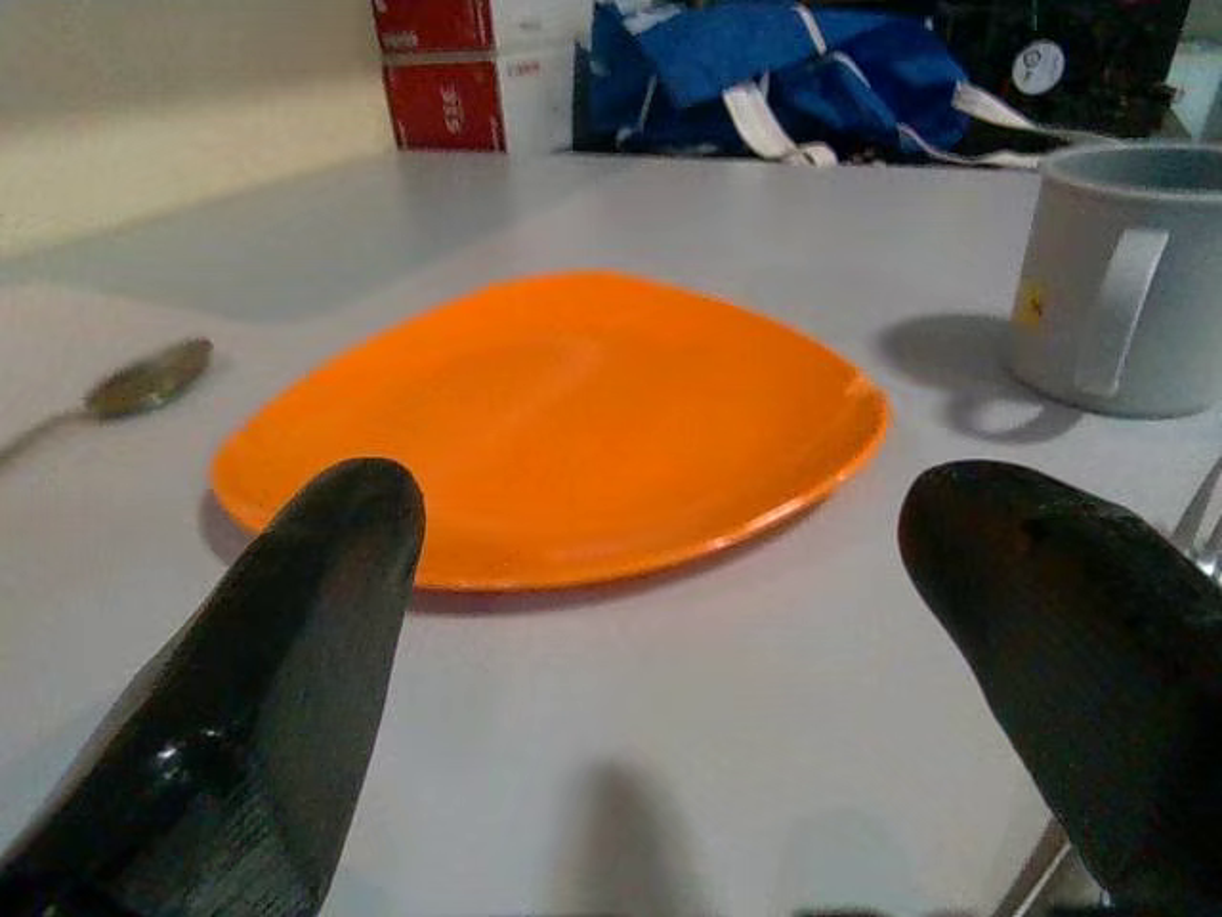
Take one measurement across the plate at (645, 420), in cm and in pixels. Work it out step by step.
Real span ≈ 22.1 cm
Endpoints: (211, 475), (880, 391)
Apparent span = √((880 − 211)² + (475 − 391)²) = 674 px
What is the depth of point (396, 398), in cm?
30.9
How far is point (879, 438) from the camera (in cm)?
23.3
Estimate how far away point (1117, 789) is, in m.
0.068
